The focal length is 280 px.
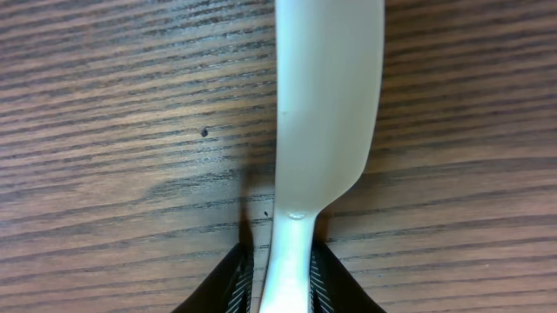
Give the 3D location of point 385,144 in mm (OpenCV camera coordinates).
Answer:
(28, -3, 72)

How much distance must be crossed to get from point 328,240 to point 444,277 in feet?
0.155

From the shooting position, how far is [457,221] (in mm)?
85

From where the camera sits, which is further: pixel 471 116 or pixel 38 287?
pixel 38 287

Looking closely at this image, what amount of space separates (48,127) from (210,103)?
44mm

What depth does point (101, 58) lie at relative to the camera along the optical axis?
2.46 inches

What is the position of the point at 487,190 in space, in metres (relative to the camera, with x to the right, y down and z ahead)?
(0.059, 0.010, 0.078)

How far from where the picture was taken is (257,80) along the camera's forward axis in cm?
6.4

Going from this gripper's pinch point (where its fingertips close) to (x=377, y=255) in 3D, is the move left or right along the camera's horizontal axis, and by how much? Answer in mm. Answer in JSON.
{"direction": "right", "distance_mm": 35}

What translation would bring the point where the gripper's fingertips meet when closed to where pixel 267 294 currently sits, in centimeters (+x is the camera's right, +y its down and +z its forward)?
(-0.3, 1.8, 1.3)

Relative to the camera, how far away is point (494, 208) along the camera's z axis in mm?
82

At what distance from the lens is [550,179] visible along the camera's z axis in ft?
0.247

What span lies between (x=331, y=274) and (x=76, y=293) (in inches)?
4.46

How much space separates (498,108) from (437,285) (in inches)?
2.82

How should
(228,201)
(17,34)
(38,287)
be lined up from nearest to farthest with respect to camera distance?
1. (17,34)
2. (228,201)
3. (38,287)

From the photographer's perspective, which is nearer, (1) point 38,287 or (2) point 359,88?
(2) point 359,88

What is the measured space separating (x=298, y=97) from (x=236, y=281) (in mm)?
49

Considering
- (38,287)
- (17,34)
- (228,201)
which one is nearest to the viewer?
(17,34)

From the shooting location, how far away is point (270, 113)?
0.068 m

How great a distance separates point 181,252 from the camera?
0.099 meters

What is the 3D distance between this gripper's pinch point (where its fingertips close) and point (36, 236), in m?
0.084

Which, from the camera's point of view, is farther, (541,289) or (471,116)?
(541,289)

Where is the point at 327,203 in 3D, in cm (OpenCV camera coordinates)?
(1.5, 1.4, 8.2)

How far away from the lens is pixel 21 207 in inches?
3.56

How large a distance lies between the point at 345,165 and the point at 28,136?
85 mm

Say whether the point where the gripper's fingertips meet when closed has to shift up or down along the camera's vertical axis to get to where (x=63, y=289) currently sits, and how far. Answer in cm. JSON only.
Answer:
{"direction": "down", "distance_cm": 2.1}

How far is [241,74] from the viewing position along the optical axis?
63mm
